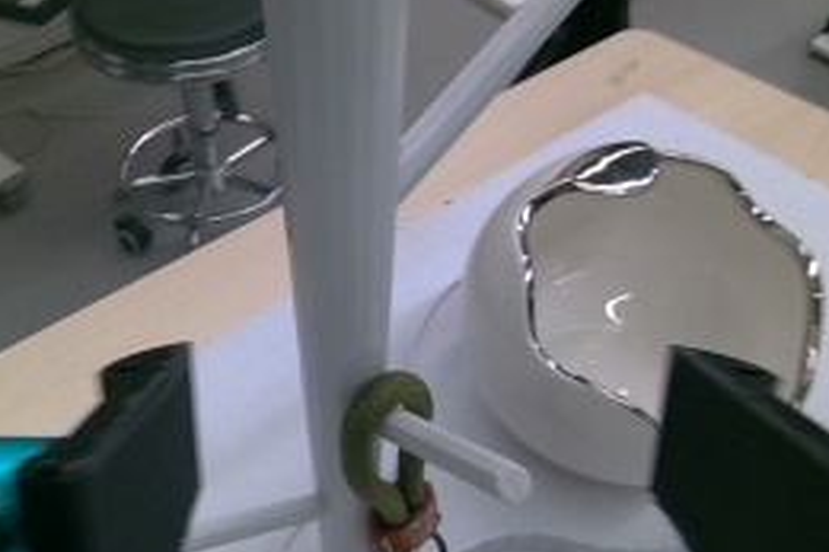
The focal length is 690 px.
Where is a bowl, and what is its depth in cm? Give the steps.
Position in the image: (636, 260)
Edge pixels: (480, 387), (781, 227)
Apparent size = √((781 − 480)² + (387 − 227)²) = 341 px
Actual size ≈ 13.7 cm
Depth = focal length × actual size / apparent size = 690 × 13.7 / 341 = 27.7 cm
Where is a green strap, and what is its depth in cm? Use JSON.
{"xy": [396, 390], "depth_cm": 15.1}
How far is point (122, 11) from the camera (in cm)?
96.9
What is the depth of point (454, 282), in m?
0.36
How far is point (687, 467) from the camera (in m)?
0.10
